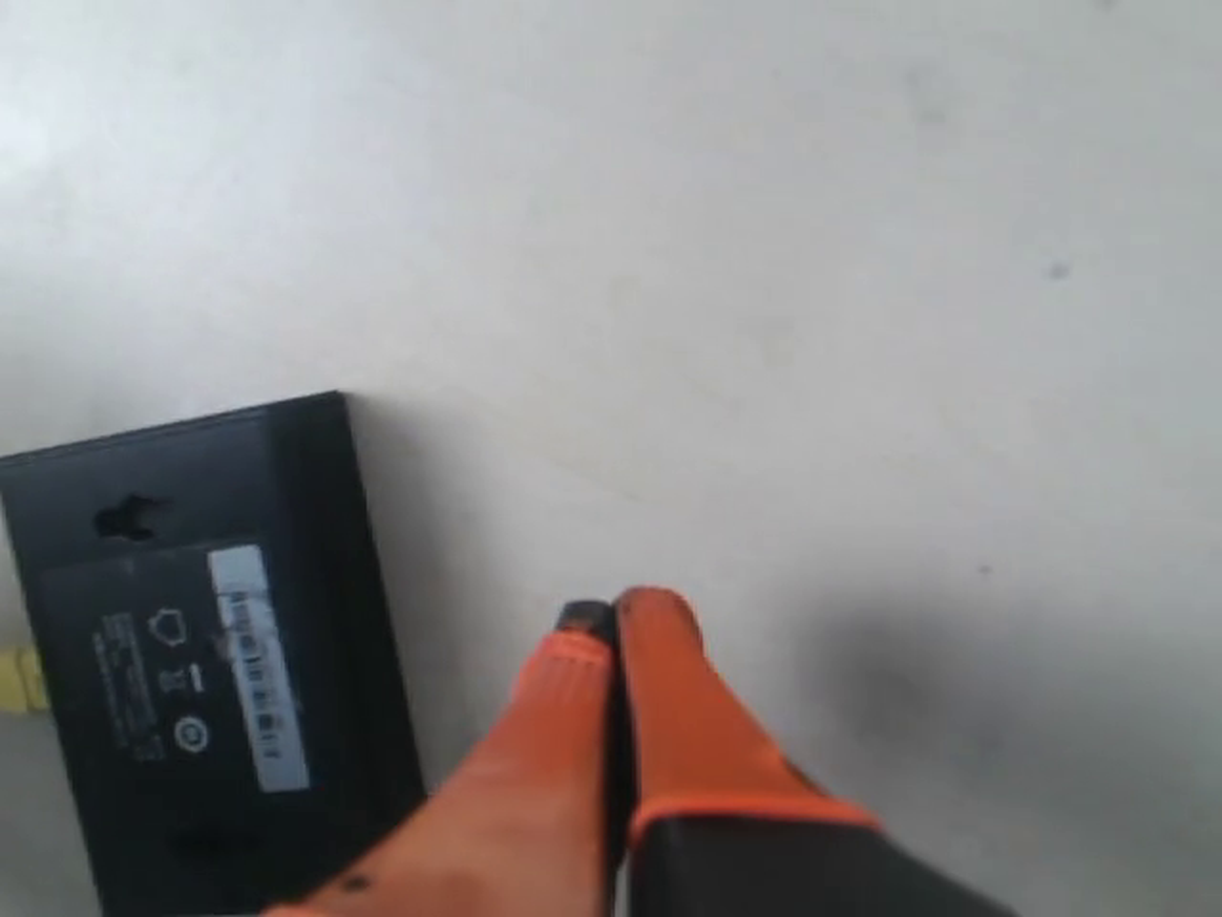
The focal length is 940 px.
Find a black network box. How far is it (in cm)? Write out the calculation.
Pixel: (201, 581)
Edge pixels: (52, 700), (391, 631)
Size in pixels = √((391 - 52)² + (700 - 631)²) = 346 px
Real size ≈ 5.8 cm
Distance = focal length × real size / size in pixels = 940 × 5.8 / 346 = 15.8 cm
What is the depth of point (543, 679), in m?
0.095
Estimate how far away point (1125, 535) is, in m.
0.142
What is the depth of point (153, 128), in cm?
17.3
